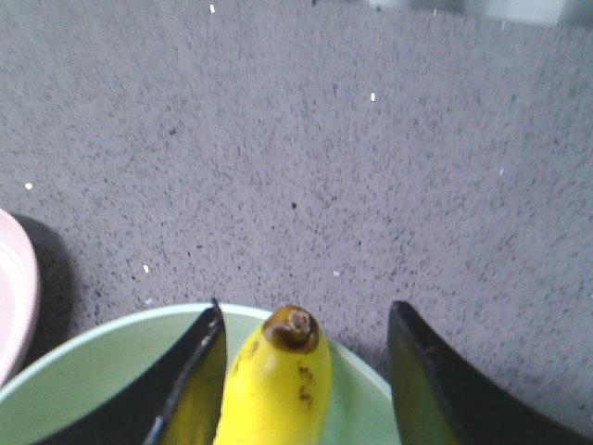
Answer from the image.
depth to the surface at 450,431 (millimeters) = 66
the surface at 225,82 farther than the surface at 361,321 by (millimeters) = 138
closer to viewer the surface at 183,180 vs the surface at 174,307 = surface at 174,307
direct distance the surface at 174,307–the surface at 361,321 (millimeters) = 124
the surface at 406,298 z-depth (millimeters) = 270
lens-to-surface at 233,43 distance (millimeters) = 435
direct distance the surface at 406,298–the surface at 183,180 (millimeters) = 184
